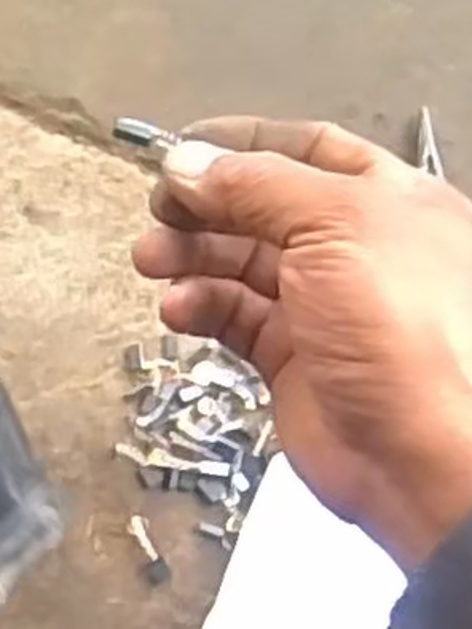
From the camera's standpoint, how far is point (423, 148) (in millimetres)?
669

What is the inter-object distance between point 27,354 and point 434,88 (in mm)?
295

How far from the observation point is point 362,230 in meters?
0.293

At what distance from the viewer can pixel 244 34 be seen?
67.6cm

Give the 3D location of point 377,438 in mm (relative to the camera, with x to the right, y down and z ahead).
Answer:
(38, 33, 288)

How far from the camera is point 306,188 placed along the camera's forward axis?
12.01 inches

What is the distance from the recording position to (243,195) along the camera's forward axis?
31.7 centimetres

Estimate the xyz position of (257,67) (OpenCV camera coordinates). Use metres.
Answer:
(0.014, -0.149, 0.672)

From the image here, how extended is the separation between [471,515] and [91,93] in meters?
0.459

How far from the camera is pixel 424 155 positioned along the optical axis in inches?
26.35

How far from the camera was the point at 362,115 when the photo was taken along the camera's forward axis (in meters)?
0.670

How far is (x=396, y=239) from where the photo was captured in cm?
29.7

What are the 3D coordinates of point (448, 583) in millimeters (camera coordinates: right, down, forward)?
(56, 71, 280)

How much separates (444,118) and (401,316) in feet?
1.370

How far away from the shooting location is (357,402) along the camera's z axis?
287mm
